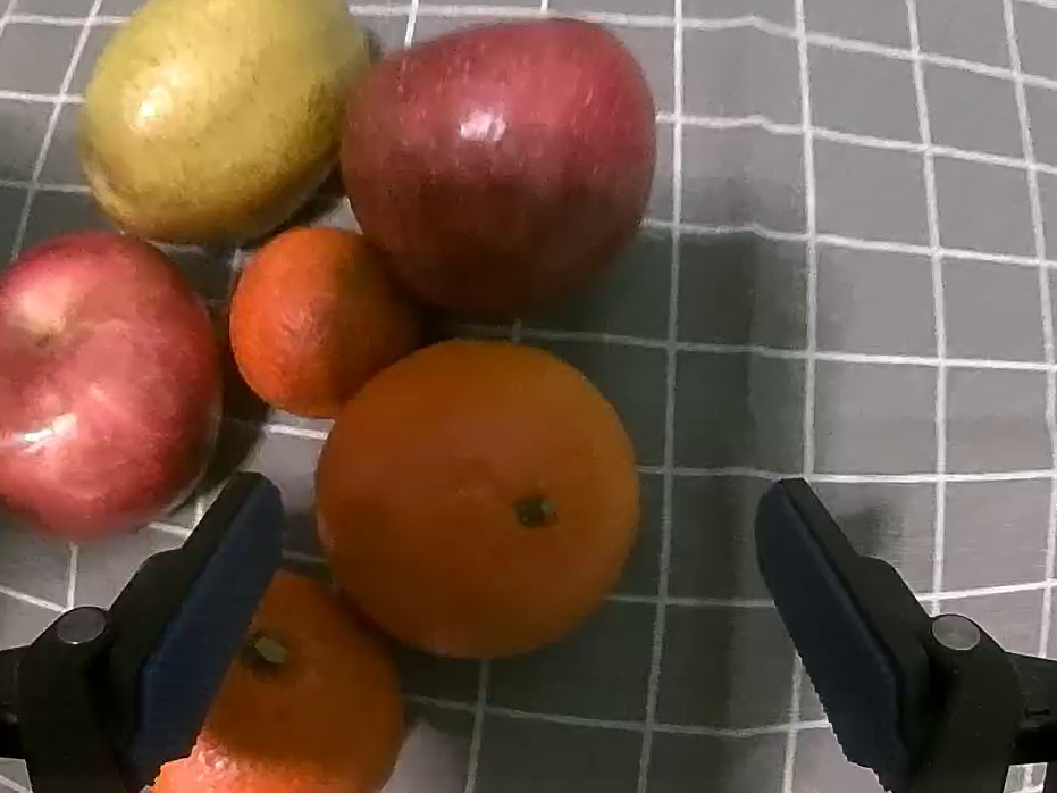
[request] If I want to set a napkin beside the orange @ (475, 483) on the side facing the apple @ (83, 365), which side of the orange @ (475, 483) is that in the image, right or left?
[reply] Left
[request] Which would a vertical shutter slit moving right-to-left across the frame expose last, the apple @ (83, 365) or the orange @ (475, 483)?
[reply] The apple
